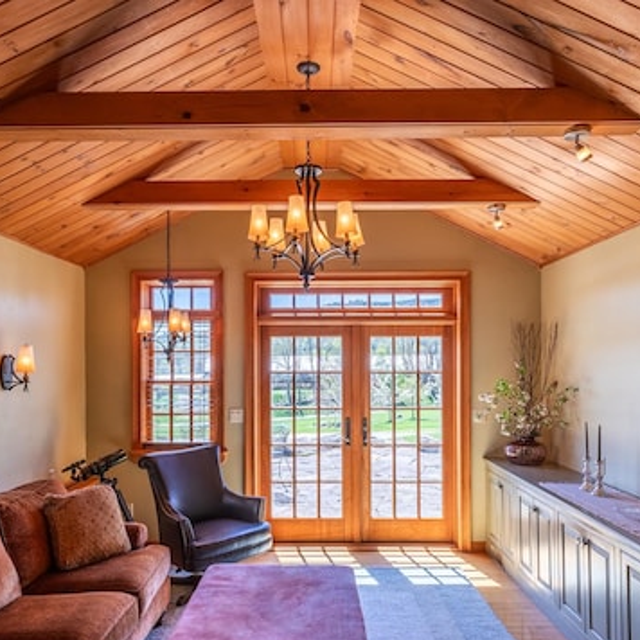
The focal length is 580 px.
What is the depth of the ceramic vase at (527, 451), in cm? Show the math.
Edge pixels: (504, 451), (545, 451)
Real size ~ 33.1 cm
Size in the image = 545 - 504 = 41 px
Depth = focal length * real size / size in the image = 580 * 33.1 / 41 = 468.2 cm
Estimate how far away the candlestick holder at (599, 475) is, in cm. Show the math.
Edge pixels: (602, 460), (598, 496)
Real size ~ 22.2 cm
Size in the image = sqrt((602 - 598)**2 + (496 - 460)**2) = 36 px
Depth = focal length * real size / size in the image = 580 * 22.2 / 36 = 357.7 cm
